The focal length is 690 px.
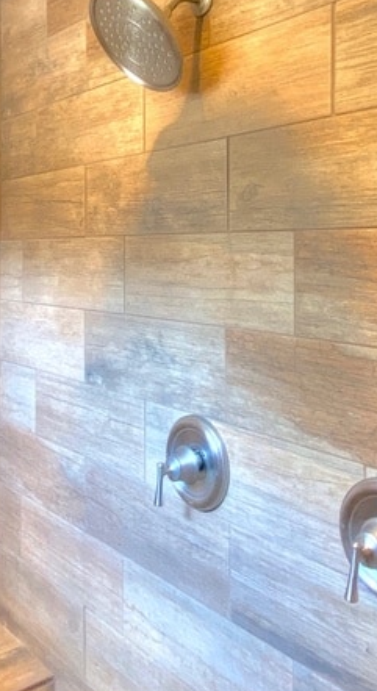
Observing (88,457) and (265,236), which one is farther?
(88,457)

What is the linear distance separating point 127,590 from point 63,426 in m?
0.36

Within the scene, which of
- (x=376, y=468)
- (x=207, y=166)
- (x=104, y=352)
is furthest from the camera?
(x=104, y=352)

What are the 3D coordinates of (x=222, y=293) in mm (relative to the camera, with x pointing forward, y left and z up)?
(1125, -56, 94)

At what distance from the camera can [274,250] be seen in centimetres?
103

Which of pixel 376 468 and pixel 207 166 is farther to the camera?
pixel 207 166

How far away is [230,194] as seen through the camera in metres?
1.08

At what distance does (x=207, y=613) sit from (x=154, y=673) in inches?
8.8

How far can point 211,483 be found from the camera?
118cm

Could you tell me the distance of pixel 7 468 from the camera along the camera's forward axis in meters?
1.83

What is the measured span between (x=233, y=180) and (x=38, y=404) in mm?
833

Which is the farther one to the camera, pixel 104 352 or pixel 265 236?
pixel 104 352

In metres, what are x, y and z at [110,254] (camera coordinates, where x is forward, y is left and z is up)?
(1.37, 0.16, 0.19)

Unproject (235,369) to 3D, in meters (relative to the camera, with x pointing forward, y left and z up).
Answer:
(1.12, -0.07, -0.03)

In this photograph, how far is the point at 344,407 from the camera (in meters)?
0.96

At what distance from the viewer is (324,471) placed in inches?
39.6

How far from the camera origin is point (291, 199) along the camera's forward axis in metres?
0.99

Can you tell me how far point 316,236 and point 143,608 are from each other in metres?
0.81

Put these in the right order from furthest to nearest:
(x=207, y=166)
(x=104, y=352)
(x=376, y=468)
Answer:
1. (x=104, y=352)
2. (x=207, y=166)
3. (x=376, y=468)

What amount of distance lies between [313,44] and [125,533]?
970mm

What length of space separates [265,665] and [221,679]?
12 cm

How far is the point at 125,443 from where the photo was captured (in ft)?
4.57

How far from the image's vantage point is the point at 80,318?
1481 mm
